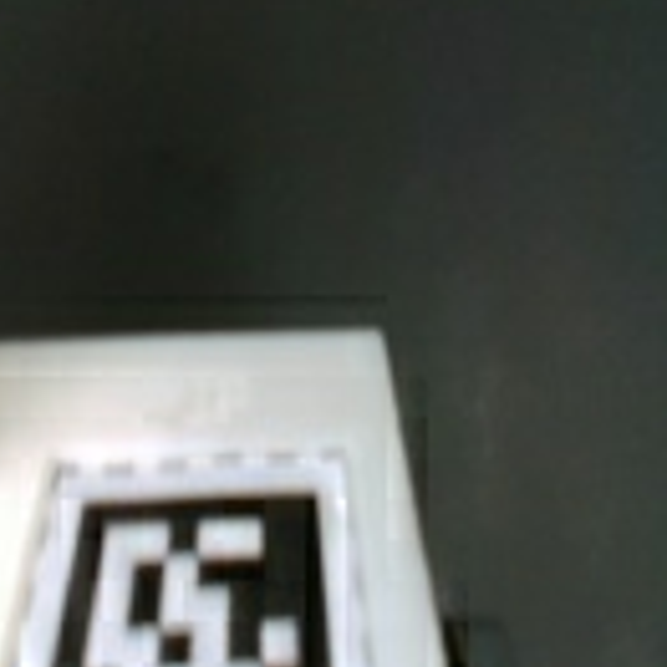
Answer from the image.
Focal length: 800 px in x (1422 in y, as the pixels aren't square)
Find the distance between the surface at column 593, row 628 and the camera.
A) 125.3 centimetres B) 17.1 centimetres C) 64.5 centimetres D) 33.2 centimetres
B
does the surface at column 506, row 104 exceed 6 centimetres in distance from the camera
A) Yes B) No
A
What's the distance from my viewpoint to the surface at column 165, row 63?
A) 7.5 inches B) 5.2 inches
B
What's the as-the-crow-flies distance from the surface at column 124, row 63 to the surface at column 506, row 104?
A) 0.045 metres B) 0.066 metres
B
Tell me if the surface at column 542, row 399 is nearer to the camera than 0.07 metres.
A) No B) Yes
A
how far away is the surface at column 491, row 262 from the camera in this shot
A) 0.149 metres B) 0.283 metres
A
